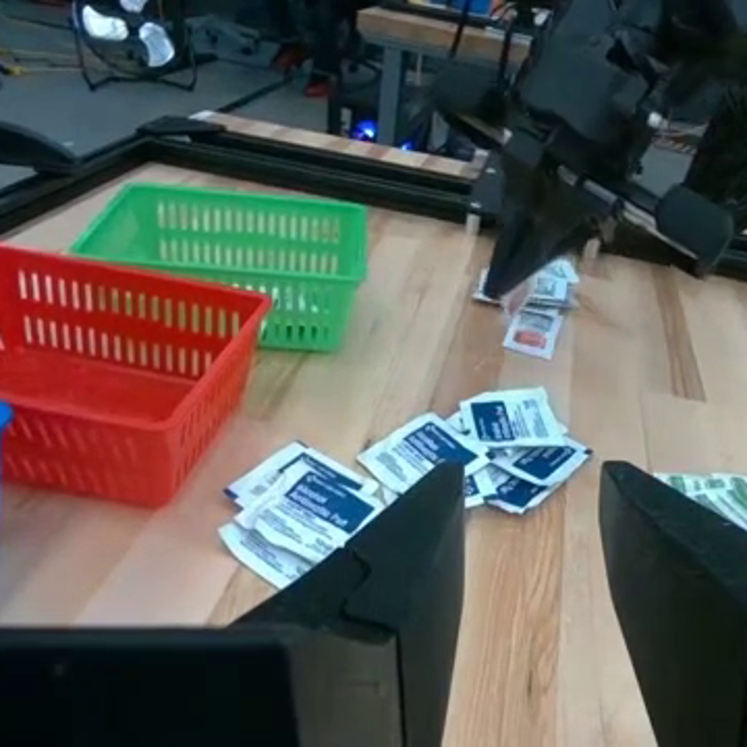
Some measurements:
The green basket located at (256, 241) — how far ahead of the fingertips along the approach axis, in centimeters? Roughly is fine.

36 cm

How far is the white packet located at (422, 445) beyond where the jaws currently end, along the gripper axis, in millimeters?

213 mm

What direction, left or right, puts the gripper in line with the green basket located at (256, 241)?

left

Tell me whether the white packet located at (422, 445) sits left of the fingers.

yes

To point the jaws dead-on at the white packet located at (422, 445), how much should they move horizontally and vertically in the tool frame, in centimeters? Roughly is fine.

4 cm to the left; 9 cm down

